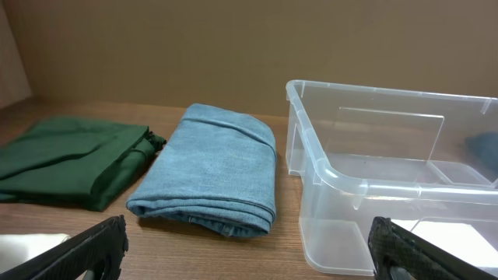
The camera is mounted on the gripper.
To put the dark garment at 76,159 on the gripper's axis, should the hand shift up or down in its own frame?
down
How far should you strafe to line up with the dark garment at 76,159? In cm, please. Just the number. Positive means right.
-25.5
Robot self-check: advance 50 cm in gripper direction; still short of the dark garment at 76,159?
Nope
